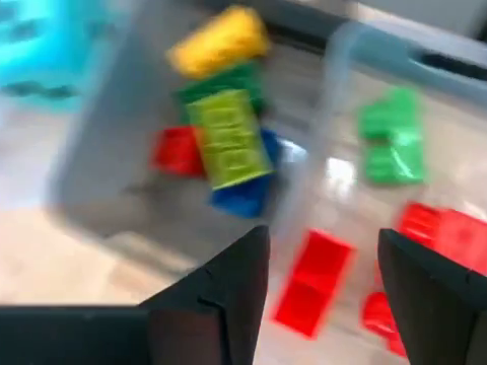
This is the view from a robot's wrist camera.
Prompt: Would the gripper still be short of the yellow brick at [230, 41] after advancing 360 mm in the direction it points?
Response: no

Prompt: fingers -> the green brick at [239, 76]: lateral, vertical, depth in mm?
Response: 50 mm left, 45 mm up, 159 mm forward

Prompt: Shift needed to aim at the yellow brick at [230, 41], excluding any forward motion in mm?
Response: 57 mm left, 69 mm up

